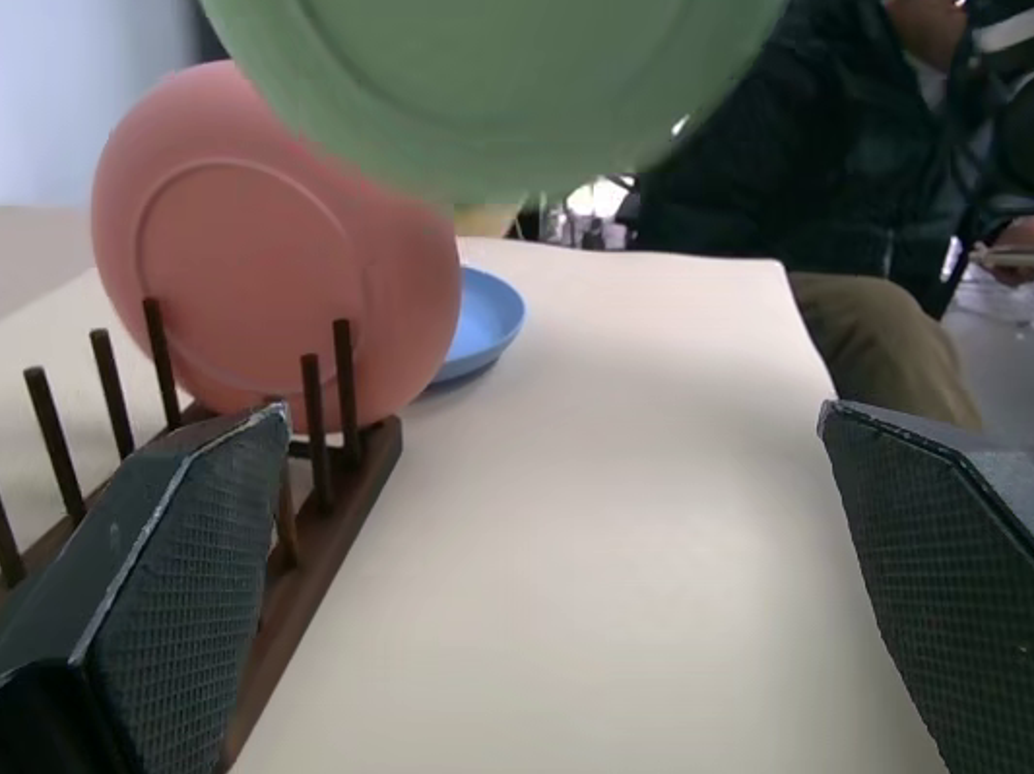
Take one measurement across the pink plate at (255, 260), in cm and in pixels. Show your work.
True size ≈ 18.0 cm
Edge pixels: (104, 152), (427, 384)
Size in the image = √((427 - 104)² + (384 - 152)²) = 398 px
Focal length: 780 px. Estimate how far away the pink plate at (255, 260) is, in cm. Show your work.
Distance = focal length · true size / size in the image = 780 · 18.0 / 398 = 35.3 cm
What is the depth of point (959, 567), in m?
0.072
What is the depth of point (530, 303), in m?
0.603
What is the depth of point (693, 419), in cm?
45.3
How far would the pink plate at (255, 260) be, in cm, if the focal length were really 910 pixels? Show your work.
Distance = focal length · true size / size in the image = 910 · 18.0 / 398 = 41.2 cm
